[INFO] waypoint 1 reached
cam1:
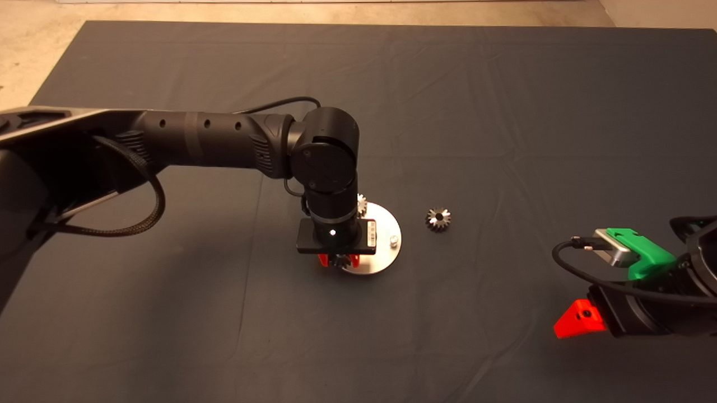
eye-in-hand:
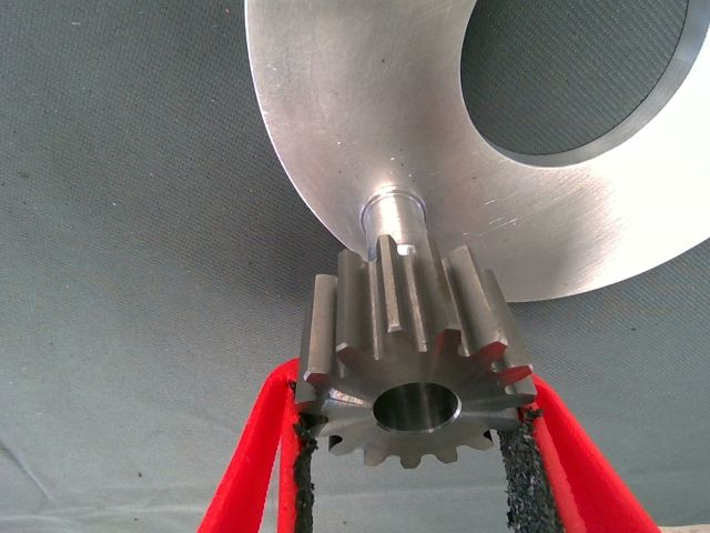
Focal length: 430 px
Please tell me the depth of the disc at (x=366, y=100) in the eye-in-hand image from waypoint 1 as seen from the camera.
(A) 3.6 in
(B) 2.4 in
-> A
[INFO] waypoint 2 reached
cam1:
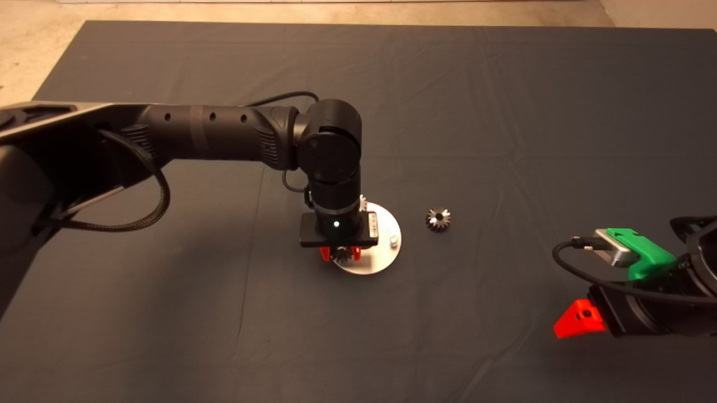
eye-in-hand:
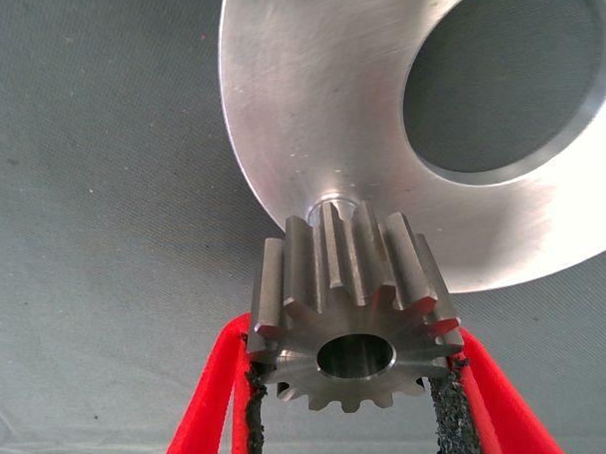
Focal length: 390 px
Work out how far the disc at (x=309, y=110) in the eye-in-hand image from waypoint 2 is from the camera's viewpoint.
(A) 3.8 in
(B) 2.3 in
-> A
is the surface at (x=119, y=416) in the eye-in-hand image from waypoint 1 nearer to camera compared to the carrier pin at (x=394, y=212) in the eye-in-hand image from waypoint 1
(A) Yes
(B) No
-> B
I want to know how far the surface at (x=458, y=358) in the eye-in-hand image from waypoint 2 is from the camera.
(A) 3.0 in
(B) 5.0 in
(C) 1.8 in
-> A
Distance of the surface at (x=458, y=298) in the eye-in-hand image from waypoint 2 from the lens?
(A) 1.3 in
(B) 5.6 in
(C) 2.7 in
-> B
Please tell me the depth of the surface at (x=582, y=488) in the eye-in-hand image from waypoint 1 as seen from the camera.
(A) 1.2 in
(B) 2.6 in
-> B
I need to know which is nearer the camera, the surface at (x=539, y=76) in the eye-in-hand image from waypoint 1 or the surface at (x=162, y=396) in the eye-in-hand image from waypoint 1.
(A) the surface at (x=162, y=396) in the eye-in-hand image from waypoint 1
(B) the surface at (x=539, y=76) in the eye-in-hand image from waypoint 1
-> B
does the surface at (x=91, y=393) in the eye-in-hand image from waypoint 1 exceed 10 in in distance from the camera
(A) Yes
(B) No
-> B
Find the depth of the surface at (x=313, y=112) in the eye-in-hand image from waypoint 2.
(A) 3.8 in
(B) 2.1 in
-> A
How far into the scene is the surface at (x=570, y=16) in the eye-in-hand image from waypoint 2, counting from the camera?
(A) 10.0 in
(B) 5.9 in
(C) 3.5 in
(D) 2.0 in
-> C
